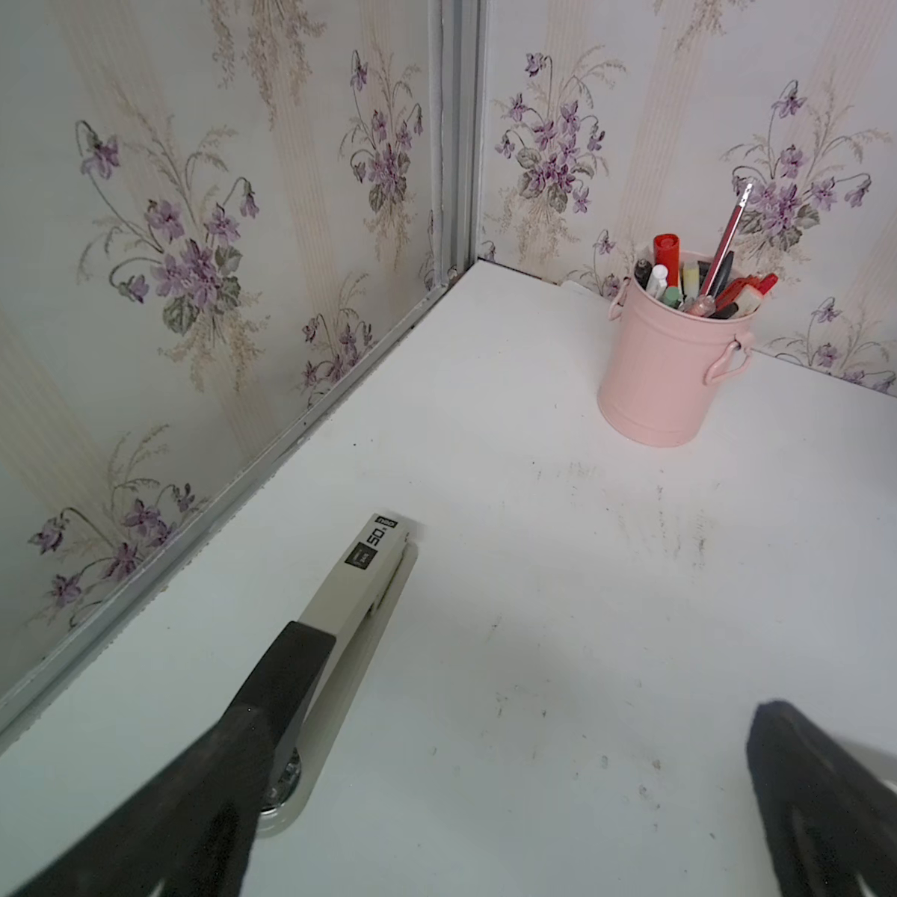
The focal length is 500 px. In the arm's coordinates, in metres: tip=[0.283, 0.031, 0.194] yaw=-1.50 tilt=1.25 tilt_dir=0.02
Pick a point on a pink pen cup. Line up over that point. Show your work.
Pink pen cup: pixel (674, 350)
Spot straight below the gripper: (460, 867)
Gap right in the picture ≈ 0.128 m
Gap up in the picture ≈ 0.260 m
Picture right, in the arm's axes = (cos(yaw), sin(yaw)) = (cos(-1.50), sin(-1.50)) = (0.071, -0.997)
Picture up, in the arm's axes = (-sin(yaw), cos(yaw)) = (0.997, 0.071)
Move = gap right * picture right + gap up * picture up = 0.128 * (0.071, -0.997) + 0.260 * (0.997, 0.071) = (0.268, -0.109) m
Goal = tip + move = (0.283, 0.031) + (0.268, -0.109) = (0.551, -0.078) m
Length of the move = sqrt(0.268^2 + (-0.109)^2) = 0.289 m
Lined up before the move (within 0.02 m)? 0.289 >= 0.02, so no
